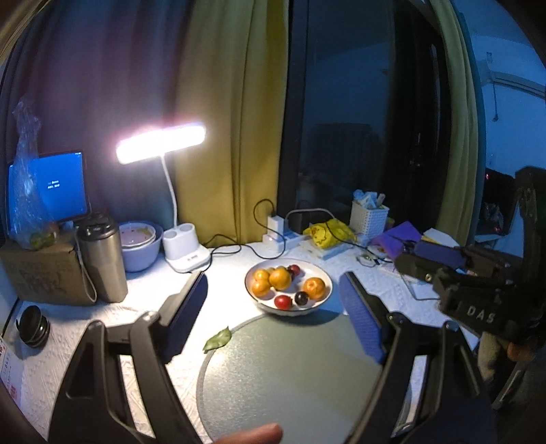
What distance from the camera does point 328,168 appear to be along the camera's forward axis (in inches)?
28.35

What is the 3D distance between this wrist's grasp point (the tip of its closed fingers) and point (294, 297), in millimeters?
269

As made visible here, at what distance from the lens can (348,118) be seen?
691 millimetres

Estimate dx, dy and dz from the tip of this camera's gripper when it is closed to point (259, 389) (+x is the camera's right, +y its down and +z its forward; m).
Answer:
(-0.016, 0.193, 0.083)

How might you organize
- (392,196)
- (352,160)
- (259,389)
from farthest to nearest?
(392,196) > (352,160) > (259,389)

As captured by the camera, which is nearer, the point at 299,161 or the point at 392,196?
the point at 299,161

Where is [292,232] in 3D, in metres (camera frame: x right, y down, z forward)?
(0.064, 0.037, 0.627)

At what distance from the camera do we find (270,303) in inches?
14.76

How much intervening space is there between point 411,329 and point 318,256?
19.69 inches

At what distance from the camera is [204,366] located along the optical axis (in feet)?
0.78

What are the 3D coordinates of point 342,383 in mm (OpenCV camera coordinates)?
(101, 233, 218)

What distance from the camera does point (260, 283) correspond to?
390 mm

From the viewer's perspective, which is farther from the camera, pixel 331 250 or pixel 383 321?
pixel 331 250

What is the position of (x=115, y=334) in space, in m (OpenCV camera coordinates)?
(-0.064, 0.047, 0.058)

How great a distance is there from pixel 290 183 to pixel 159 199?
38.9 cm

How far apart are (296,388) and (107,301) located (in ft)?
1.22

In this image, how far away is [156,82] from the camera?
34.8 cm

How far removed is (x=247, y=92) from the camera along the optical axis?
41.5cm

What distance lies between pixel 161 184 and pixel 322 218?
0.47 metres

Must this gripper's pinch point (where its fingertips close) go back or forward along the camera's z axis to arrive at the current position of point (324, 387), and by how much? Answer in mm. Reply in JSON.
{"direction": "forward", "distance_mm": 85}

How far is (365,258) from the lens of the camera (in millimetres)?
542

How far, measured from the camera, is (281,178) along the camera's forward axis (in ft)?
2.07

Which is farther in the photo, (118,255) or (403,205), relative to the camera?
(403,205)

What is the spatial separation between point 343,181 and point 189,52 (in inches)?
27.20

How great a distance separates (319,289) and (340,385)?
18.9 cm

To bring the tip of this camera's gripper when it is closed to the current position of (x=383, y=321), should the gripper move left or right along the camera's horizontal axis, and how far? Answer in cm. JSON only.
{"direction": "right", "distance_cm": 4.7}

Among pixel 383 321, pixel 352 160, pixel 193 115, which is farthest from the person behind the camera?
pixel 352 160
